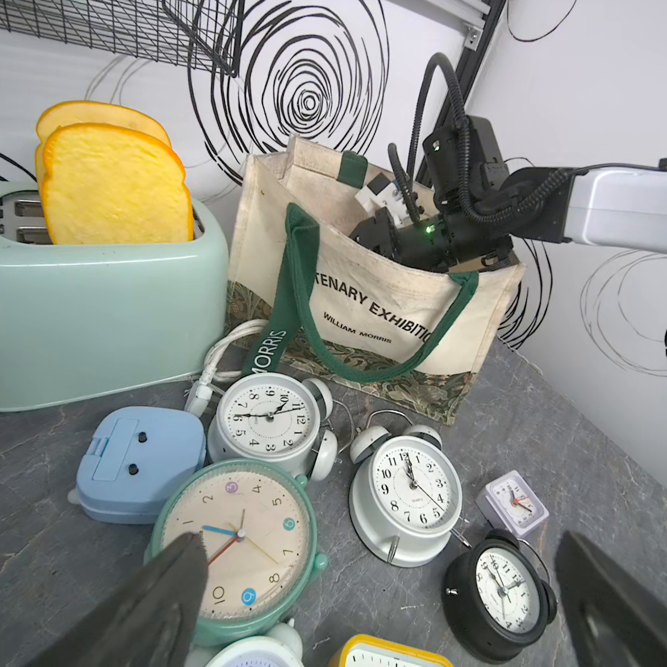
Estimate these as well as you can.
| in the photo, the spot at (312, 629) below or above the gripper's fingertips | below |
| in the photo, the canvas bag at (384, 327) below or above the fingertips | above |
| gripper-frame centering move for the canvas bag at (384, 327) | right by 0.2 cm, down by 9.2 cm |
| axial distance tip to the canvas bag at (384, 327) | 29.8 cm |
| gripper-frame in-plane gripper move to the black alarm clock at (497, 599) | right by 10.6 cm, down by 27.6 cm |
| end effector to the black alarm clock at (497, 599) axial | 14.5 cm |
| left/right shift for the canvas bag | right by 0.2 cm |
